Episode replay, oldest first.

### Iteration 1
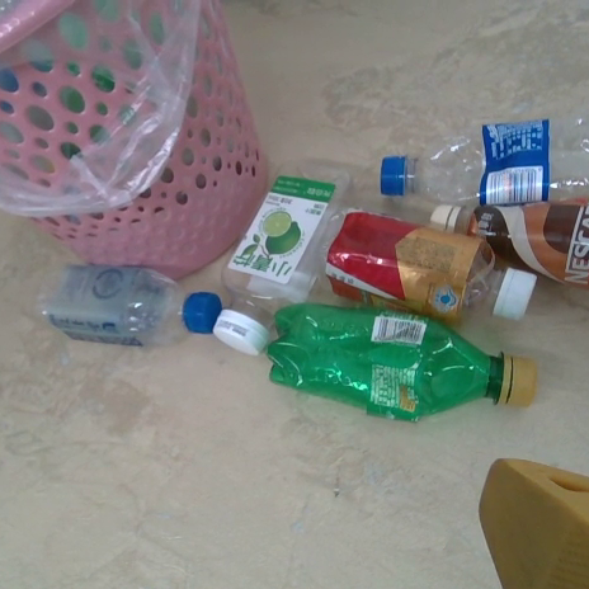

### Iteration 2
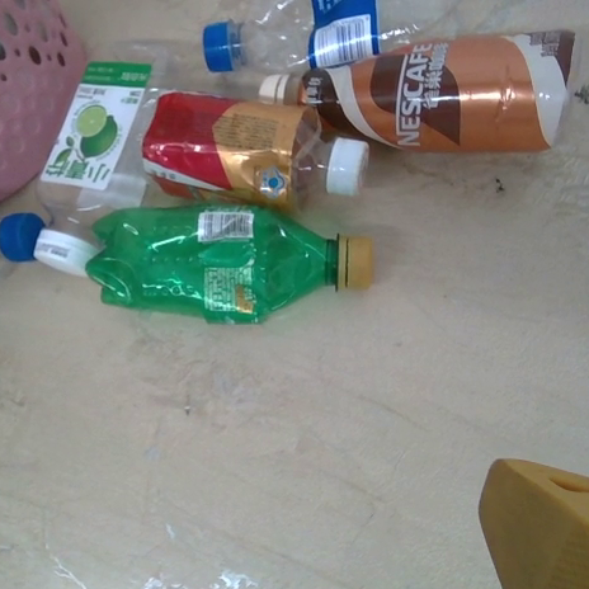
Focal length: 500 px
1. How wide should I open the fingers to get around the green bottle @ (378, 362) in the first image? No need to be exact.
6 centimeters.
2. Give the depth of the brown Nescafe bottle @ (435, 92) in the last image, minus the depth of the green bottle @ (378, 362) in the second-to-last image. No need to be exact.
-7 centimeters.
